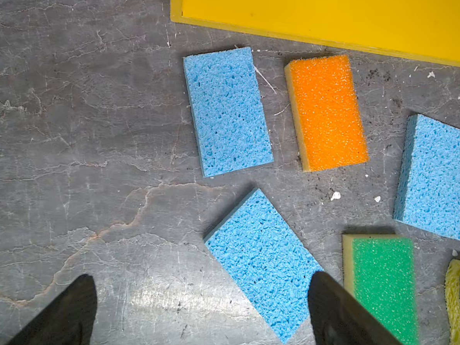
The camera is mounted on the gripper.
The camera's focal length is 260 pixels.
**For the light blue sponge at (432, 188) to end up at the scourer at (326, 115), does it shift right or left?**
Left.

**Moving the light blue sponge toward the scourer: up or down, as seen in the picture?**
Up.

